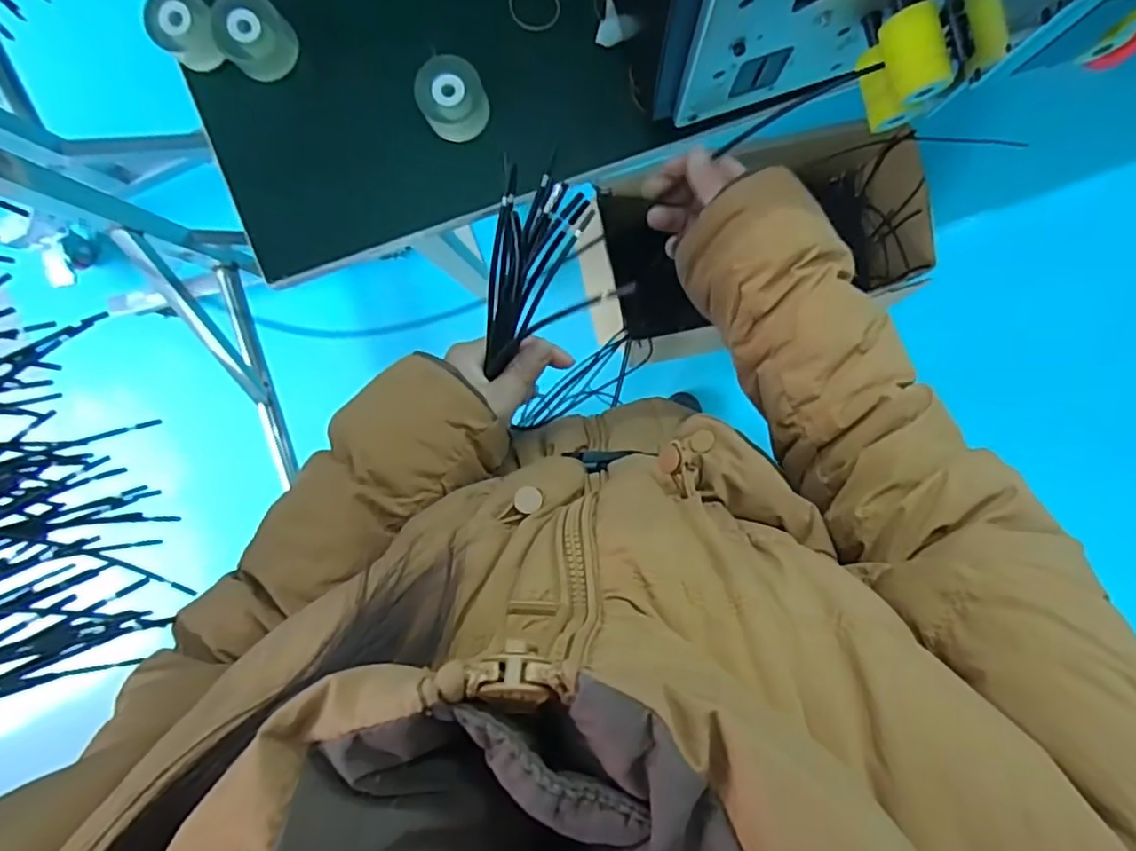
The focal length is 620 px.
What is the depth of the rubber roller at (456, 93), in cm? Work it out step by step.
Edge pixels: (453, 54), (453, 143)
Actual size ≈ 7.6 cm
Size in pixels = 143 - 54 = 89 px
Distance = focal length × actual size / size in pixels = 620 × 7.6 / 89 = 52.9 cm
